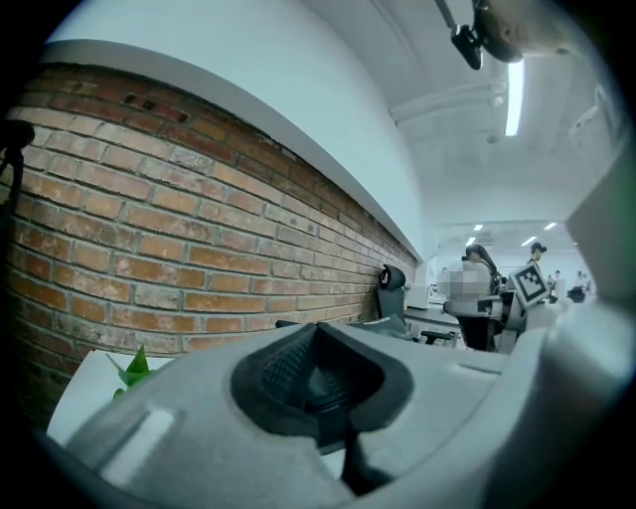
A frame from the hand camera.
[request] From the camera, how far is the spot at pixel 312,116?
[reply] Approximately 0.402 m.
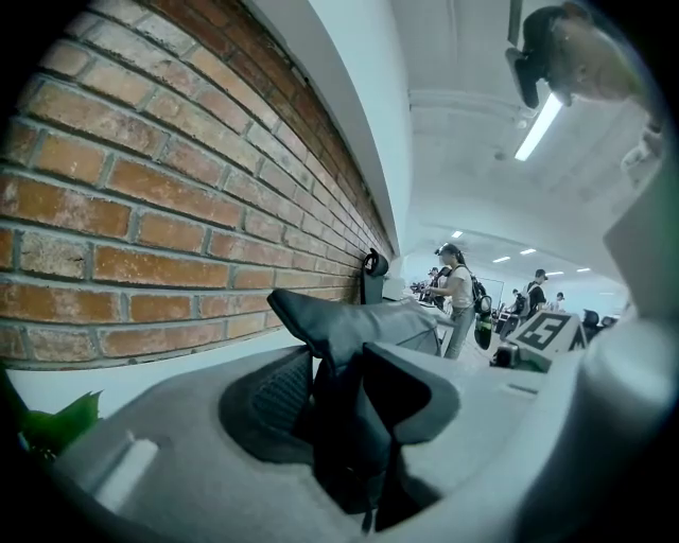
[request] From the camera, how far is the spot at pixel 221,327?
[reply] Approximately 0.312 m.
